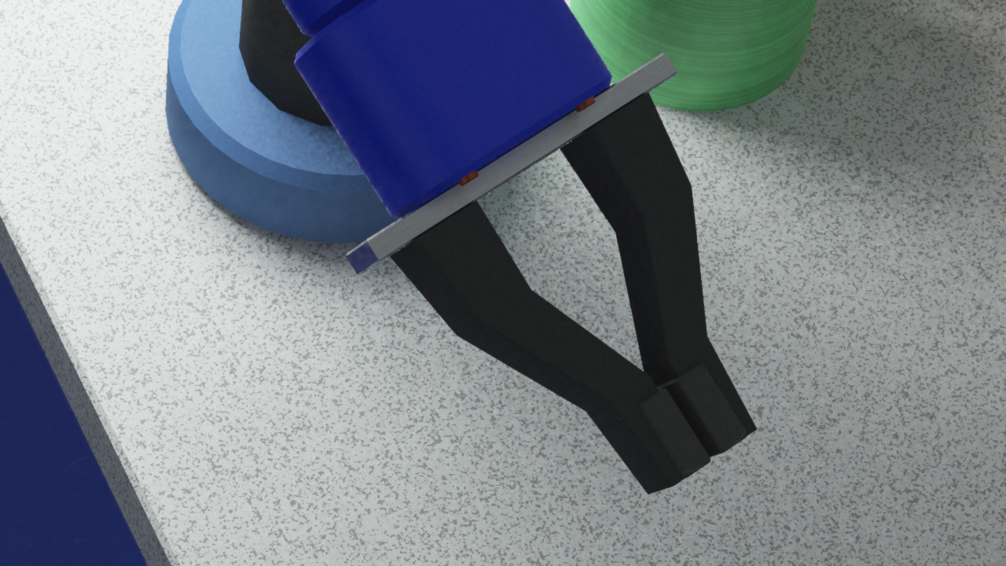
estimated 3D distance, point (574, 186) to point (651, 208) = 34 centimetres
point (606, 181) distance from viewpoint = 82 centimetres
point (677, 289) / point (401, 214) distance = 7 centimetres
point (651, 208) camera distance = 81 centimetres
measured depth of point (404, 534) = 107 centimetres
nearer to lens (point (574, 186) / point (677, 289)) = point (677, 289)
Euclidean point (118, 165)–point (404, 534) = 17 centimetres
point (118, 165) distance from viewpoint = 114 centimetres
